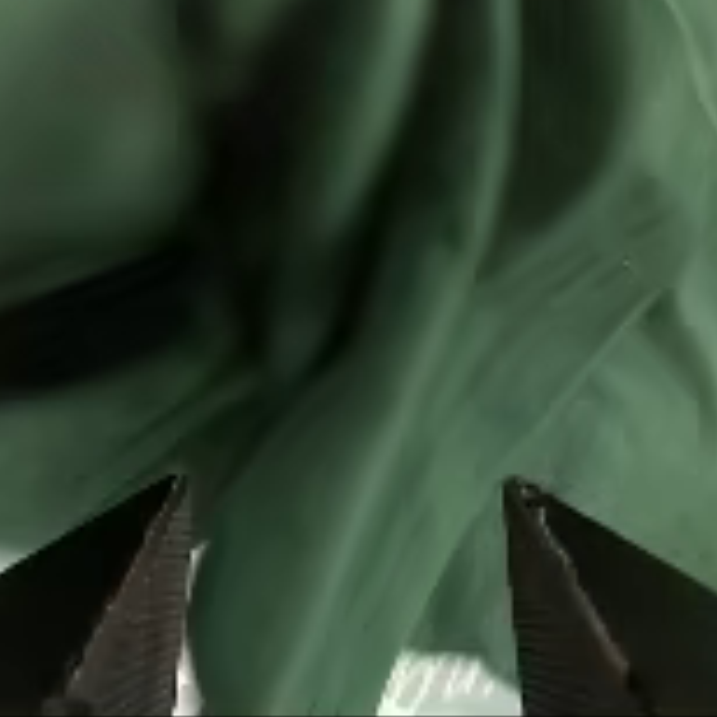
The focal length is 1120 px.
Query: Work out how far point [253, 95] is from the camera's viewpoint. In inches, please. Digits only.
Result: 8.6
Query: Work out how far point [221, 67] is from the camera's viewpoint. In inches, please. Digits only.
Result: 8.3
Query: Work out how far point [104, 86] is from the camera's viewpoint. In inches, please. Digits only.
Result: 7.8
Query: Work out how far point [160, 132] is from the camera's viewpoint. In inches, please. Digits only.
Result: 8.2
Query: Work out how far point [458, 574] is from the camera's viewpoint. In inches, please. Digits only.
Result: 11.4
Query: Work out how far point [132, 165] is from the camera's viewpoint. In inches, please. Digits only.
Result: 8.1
